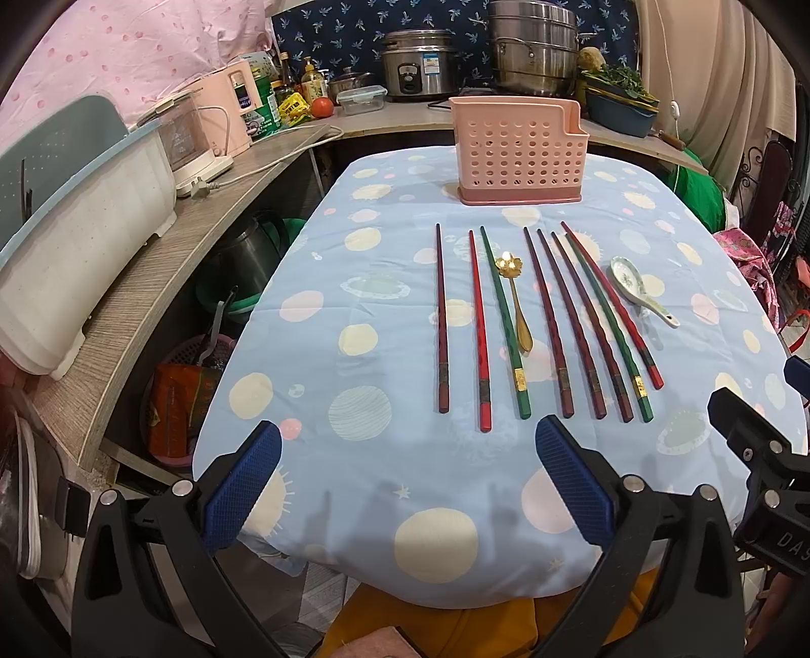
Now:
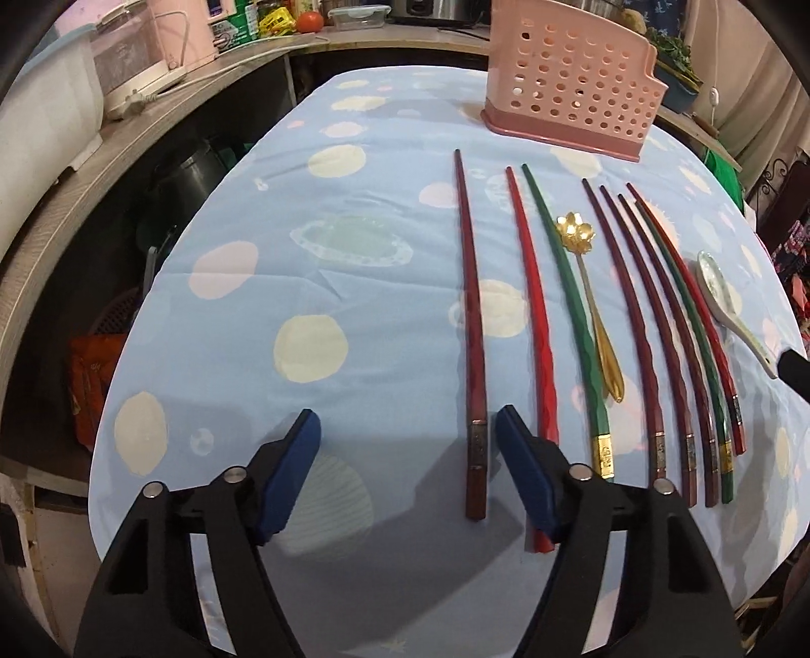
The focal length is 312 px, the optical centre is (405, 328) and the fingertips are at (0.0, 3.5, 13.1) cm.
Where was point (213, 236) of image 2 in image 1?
[290, 288]
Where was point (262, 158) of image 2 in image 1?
[312, 238]
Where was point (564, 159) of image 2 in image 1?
[510, 216]
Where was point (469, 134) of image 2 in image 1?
[447, 210]
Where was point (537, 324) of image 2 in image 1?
[477, 318]
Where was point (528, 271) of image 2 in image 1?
[475, 292]
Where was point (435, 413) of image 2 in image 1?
[422, 363]
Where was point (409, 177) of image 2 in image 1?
[407, 247]
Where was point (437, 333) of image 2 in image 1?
[423, 327]
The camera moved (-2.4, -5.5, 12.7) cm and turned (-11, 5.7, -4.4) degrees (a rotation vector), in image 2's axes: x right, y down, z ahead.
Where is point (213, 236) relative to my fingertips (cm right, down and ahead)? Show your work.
Match in image 1: (290, 288)
Lens distortion: too large to triangulate
Depth ≈ 17.6 cm
Right of the camera ≈ -13.0 cm
Down from the camera ≈ -6.2 cm
From the fingertips = (right, down, depth) − fingertips = (-13.0, -6.2, 17.6) − (0.0, 3.5, 13.1) = (-13.0, -9.7, 4.5) cm
If I closed now, would that point be between the fingertips? no
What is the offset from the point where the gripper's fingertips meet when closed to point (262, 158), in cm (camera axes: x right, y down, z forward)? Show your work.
Match in image 1: (312, 238)
Lens distortion: too large to triangulate
Depth ≈ 22.2 cm
Right of the camera ≈ -12.5 cm
Down from the camera ≈ -14.8 cm
From the fingertips = (right, down, depth) − fingertips = (-12.5, -14.8, 22.2) − (0.0, 3.5, 13.1) = (-12.5, -18.3, 9.1) cm
If I closed now, would that point be between the fingertips? no
